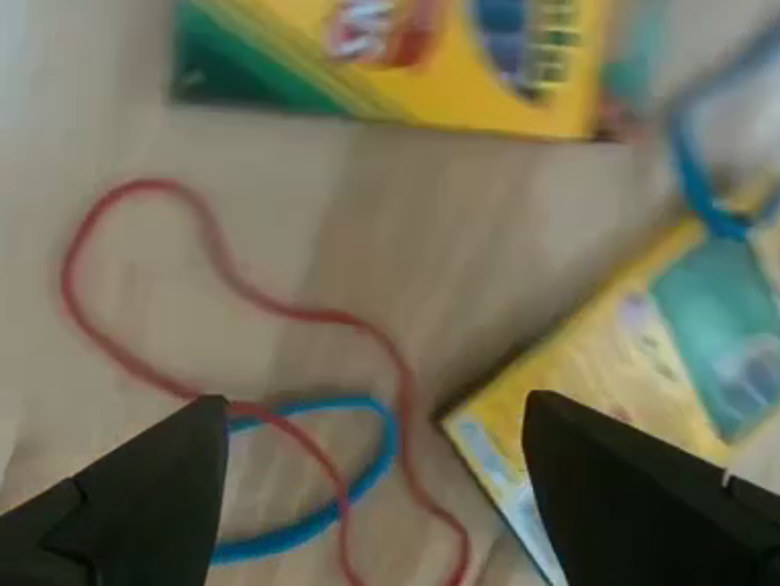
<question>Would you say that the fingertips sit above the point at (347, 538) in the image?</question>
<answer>Yes.</answer>
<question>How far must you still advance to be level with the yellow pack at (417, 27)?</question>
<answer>Approximately 5.5 cm.</answer>
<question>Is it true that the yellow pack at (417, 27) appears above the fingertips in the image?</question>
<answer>Yes.</answer>
